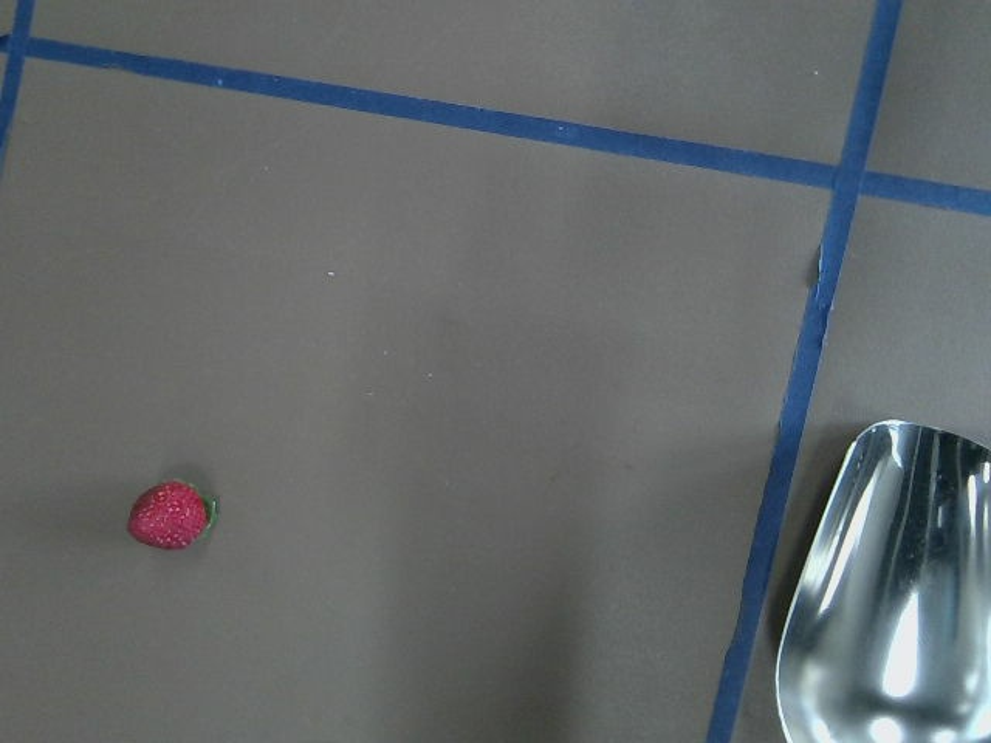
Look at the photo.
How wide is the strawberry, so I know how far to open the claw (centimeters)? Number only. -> 3.4
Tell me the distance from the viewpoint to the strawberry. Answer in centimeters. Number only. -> 32.0
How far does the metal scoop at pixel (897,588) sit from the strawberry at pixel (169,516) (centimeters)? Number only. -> 30.6
